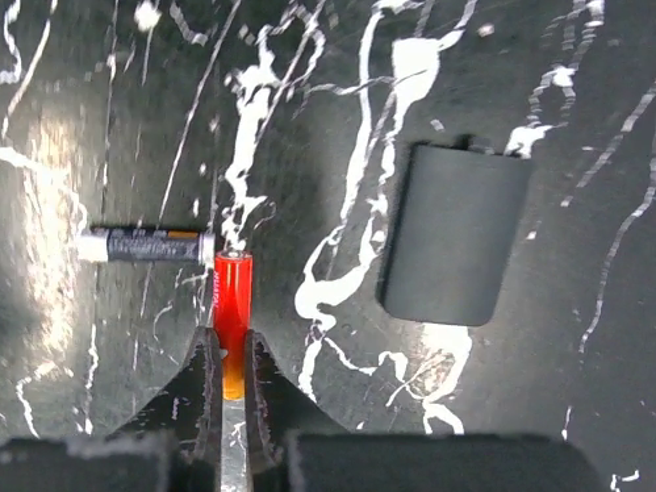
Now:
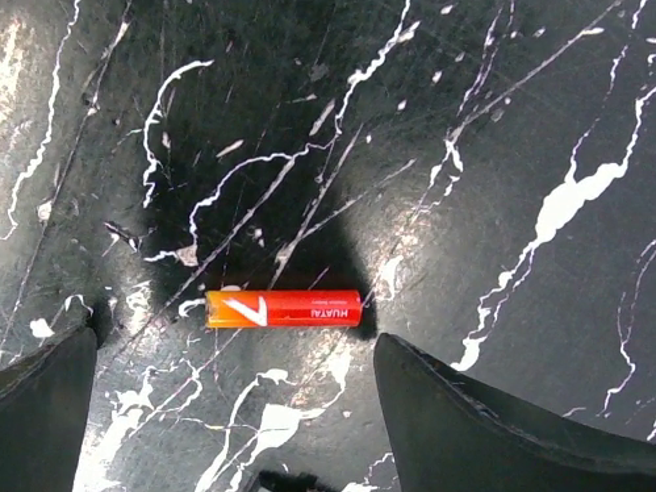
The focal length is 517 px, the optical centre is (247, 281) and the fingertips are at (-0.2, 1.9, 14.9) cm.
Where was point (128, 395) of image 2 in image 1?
[249, 73]
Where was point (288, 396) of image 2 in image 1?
[416, 25]
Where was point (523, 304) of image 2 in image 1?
out of view
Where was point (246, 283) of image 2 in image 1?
out of view
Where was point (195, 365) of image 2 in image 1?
[308, 11]
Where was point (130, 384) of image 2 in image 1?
[249, 57]
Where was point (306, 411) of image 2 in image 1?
[442, 38]
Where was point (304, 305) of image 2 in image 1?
out of view
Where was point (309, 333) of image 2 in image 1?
out of view
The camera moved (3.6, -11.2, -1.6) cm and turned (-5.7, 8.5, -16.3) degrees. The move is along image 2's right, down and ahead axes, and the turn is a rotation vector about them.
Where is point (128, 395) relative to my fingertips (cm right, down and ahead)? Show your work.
In image 1: (249, 73)
Lens distortion: small
With the camera's turn undone = (249, 73) rotated by (5.7, -8.5, 16.3) degrees = (240, 9)
Disparity in y = 9 - 395 = -386 px
Pixels from centre = 9 - 281 = -272 px
Depth = (focal length * move down - pixels from centre * move ahead) / disparity = (517 * (-11.2) - (-272) * (-1.6)) / (-386) = (-5790.4 - 435.2) / (-386) = -6225.6 / (-386) = 16.1 cm
Right of the camera = (x - centre x) * depth / focal length = (128 - 247) * 16.1 / 517 = -3.7 cm
Down from the camera = (y - centre y) * depth / focal length = (395 - 281) * 16.1 / 517 = 3.6 cm
Offset = (right, down, depth) - fingertips = (-3.7, 3.6, 16.1) - (-0.2, 1.9, 14.9) = (-3.5, 1.7, 1.2) cm
Between the fingers? no
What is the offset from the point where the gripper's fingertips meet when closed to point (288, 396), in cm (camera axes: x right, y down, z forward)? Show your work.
In image 1: (416, 25)
Lens distortion: small
With the camera's turn undone = (416, 25) rotated by (5.7, -8.5, 16.3) degrees = (413, 21)
Disparity in y = 21 - 396 = -375 px
Pixels from centre = 21 - 281 = -260 px
Depth = (focal length * move down - pixels from centre * move ahead) / disparity = (517 * (-11.2) - (-260) * (-1.6)) / (-375) = (-5790.4 - 416) / (-375) = -6206.4 / (-375) = 16.6 cm
Right of the camera = (x - centre x) * depth / focal length = (288 - 247) * 16.6 / 517 = 1.3 cm
Down from the camera = (y - centre y) * depth / focal length = (396 - 281) * 16.6 / 517 = 3.7 cm
Offset = (right, down, depth) - fingertips = (1.3, 3.7, 16.6) - (-0.2, 1.9, 14.9) = (1.5, 1.8, 1.7) cm
Between the fingers? no
